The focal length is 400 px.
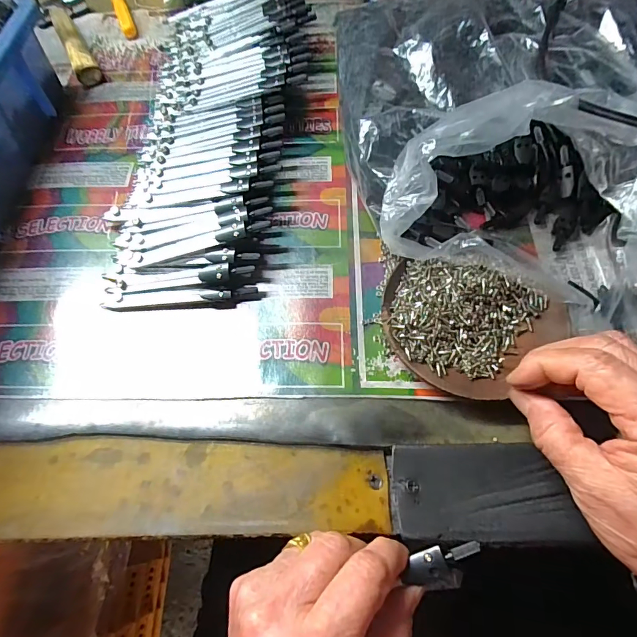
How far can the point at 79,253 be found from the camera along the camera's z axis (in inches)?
12.41

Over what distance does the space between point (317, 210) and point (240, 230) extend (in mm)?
78

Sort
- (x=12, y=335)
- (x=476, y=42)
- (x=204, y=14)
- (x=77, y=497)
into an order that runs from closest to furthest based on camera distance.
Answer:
(x=77, y=497)
(x=12, y=335)
(x=476, y=42)
(x=204, y=14)

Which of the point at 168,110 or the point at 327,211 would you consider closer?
the point at 327,211

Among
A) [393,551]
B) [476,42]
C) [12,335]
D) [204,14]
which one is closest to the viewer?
[393,551]

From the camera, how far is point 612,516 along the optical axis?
0.181 meters

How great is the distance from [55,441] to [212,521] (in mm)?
117

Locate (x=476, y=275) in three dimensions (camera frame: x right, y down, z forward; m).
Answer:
(0.105, -0.028, 0.269)

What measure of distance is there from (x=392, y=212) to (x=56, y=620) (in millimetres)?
606

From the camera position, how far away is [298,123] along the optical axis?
14.78 inches

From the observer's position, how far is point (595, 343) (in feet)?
0.659

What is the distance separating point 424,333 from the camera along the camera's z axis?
0.857 feet

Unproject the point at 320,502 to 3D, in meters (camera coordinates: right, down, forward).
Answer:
(0.001, 0.107, 0.234)

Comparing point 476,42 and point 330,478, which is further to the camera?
point 476,42

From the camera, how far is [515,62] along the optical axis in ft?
1.036

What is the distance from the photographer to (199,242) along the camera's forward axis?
0.289 metres

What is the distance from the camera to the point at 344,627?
15.6 centimetres

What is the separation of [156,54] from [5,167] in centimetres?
20.4

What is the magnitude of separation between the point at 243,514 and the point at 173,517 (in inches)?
1.65

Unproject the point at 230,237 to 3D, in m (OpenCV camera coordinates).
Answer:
(-0.063, -0.058, 0.287)

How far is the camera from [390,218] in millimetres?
265

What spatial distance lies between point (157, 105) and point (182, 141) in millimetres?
68

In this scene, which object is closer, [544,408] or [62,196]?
[544,408]
